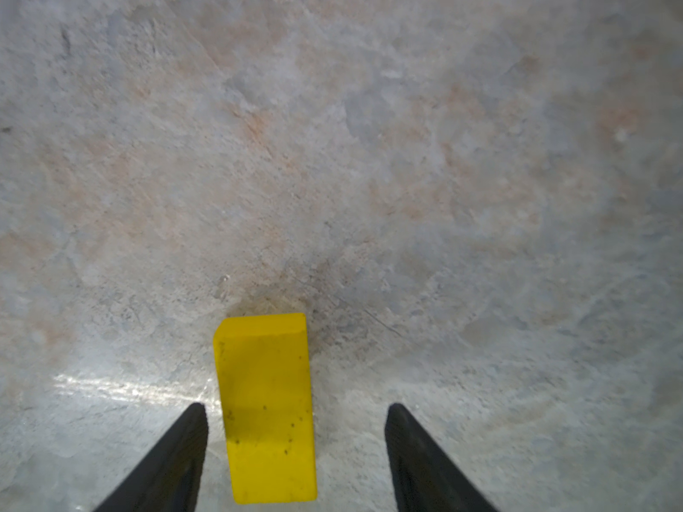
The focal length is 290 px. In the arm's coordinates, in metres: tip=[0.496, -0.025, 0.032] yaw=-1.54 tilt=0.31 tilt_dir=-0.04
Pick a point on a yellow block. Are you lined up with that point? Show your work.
Yellow block: pixel (261, 345)
Where the gripper would land: (301, 414)
Error right in the image ≈ -0.012 m
Error up in the image ≈ 0.023 m
Image right, in the arm's axes = (cos(yaw), sin(yaw)) = (cos(-1.54), sin(-1.54)) = (0.031, -1.000)
Image up, in the arm's axes = (-sin(yaw), cos(yaw)) = (1.000, 0.031)
Move = error right · image right + error up · image up = -0.012 · (0.031, -1.000) + 0.023 · (1.000, 0.031) = (0.023, 0.013) m
Target = tip + move = (0.496, -0.025) + (0.023, 0.013) = (0.519, -0.012) m
Length of the move = √(0.023² + 0.013²) = 0.026 m
Lined up (within 0.02 m)? 0.026 ≥ 0.02, so no
